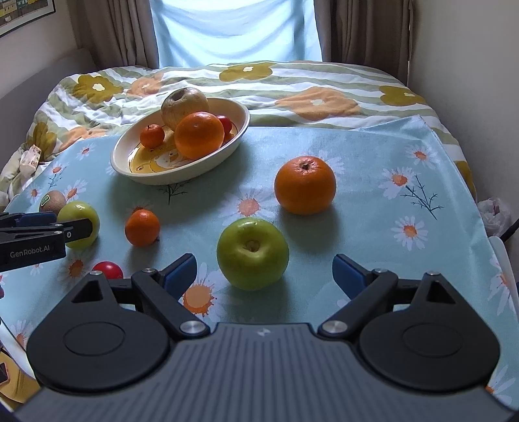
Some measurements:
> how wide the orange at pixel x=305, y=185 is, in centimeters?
5.7 centimeters.
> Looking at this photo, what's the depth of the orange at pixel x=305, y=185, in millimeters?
203 millimeters.
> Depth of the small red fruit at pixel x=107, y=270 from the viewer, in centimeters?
17.2 centimeters.
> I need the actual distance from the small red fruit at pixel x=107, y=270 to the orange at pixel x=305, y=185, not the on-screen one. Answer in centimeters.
18.8 centimeters.
